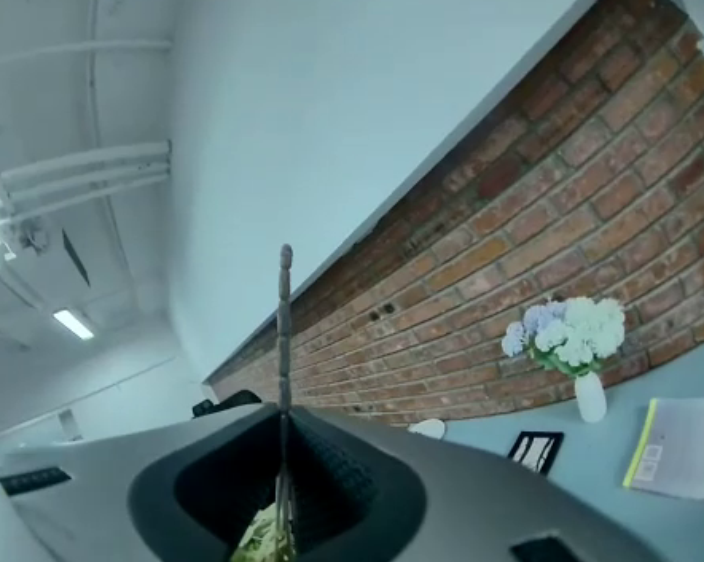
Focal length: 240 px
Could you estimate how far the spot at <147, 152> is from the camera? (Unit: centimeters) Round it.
106 centimeters
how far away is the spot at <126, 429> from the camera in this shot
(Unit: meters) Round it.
2.16 meters
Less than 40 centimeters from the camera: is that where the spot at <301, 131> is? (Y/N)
N
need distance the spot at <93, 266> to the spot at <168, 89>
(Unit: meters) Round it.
2.00 meters
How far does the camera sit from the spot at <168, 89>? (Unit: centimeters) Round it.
99 centimeters
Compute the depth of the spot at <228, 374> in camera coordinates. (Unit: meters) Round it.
2.37 meters
